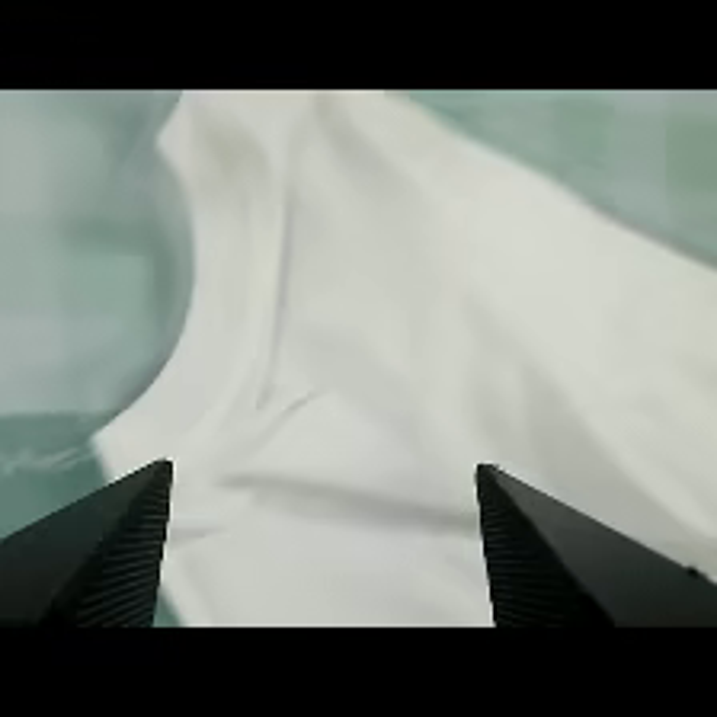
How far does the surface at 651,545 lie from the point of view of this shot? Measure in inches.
17.0
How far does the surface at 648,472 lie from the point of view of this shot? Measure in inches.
16.7
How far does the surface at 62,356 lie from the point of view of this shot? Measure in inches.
11.5
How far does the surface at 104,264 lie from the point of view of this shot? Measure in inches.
11.6
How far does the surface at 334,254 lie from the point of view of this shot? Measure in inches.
13.3
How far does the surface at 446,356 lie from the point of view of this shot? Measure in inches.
14.4
